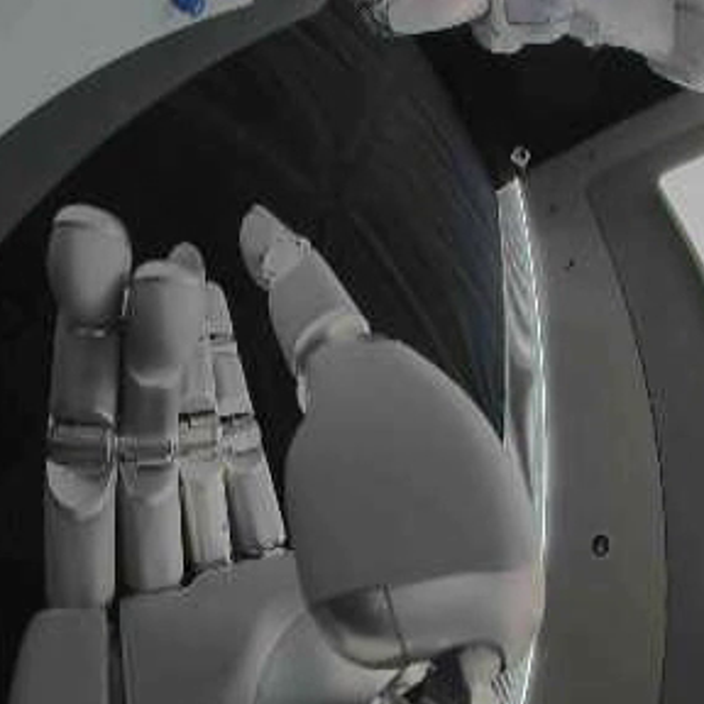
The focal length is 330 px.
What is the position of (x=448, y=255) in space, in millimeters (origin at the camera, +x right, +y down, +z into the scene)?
(500, -391, 1646)

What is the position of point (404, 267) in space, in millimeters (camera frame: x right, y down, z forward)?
(208, -260, 1269)

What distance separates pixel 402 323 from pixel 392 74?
1.31m

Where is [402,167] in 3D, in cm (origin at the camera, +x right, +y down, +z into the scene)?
(25.1, -68.2, 145.5)

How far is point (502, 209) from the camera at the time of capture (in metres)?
2.92

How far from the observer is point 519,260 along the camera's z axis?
8.282 feet

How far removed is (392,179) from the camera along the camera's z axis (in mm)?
1356

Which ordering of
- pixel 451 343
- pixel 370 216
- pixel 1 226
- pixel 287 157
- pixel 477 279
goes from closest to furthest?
1. pixel 1 226
2. pixel 287 157
3. pixel 370 216
4. pixel 451 343
5. pixel 477 279

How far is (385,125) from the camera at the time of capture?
1432 millimetres

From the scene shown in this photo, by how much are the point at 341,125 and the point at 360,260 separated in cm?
46.5

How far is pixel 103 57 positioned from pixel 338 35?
1610 millimetres

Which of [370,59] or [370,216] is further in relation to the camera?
[370,59]

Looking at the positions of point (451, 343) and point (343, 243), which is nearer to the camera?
point (343, 243)

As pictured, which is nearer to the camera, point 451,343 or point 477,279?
point 451,343

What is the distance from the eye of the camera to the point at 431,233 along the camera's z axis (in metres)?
1.54

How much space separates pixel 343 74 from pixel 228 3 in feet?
4.03

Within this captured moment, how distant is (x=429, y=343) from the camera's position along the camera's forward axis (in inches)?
51.07

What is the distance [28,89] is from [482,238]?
8.091 ft

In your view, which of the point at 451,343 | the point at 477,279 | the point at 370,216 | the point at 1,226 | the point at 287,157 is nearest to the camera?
the point at 1,226

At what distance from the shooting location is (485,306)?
195.9cm

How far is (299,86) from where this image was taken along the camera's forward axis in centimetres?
102.0

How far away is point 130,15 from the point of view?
0.14m

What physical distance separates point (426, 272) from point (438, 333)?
21.6cm
